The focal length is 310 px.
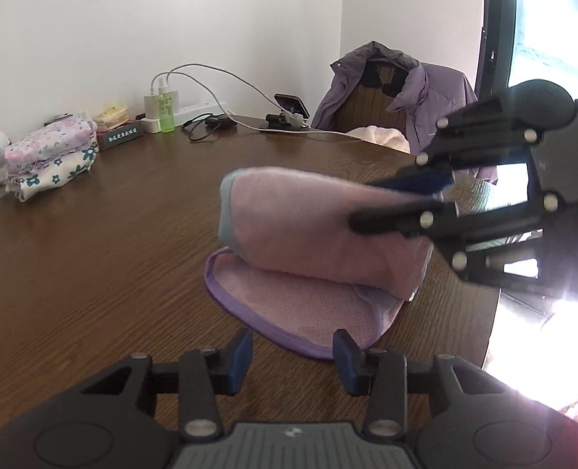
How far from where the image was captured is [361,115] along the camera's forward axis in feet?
3.052

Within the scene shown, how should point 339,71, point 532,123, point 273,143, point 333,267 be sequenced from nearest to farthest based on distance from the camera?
1. point 532,123
2. point 333,267
3. point 273,143
4. point 339,71

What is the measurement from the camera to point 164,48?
648mm

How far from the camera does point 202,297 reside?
0.217 m

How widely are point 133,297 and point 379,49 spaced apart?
0.942m

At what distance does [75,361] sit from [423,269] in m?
0.240

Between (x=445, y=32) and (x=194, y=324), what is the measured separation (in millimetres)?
1315

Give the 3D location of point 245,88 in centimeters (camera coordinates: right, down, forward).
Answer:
(-13.7, -46.7, 91.4)

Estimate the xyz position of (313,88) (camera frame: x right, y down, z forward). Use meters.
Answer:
(0.094, -0.588, 1.157)

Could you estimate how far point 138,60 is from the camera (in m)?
0.610

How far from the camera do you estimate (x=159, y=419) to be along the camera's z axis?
0.451 feet

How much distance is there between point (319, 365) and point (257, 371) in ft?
0.120

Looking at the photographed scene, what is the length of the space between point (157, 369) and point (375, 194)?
5.47 inches

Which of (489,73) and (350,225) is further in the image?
(489,73)

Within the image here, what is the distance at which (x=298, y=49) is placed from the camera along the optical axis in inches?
39.70

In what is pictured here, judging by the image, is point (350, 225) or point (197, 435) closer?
point (197, 435)

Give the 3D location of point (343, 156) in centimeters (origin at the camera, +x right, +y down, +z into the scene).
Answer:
(8.4, -12.2, 47.3)

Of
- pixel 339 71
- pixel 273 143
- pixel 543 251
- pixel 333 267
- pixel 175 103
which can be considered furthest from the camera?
pixel 339 71

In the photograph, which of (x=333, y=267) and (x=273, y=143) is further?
(x=273, y=143)

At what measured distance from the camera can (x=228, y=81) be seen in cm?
85.2

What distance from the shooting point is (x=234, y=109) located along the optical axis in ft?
2.989

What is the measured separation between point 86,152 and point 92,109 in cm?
24.6

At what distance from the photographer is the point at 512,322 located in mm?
1026
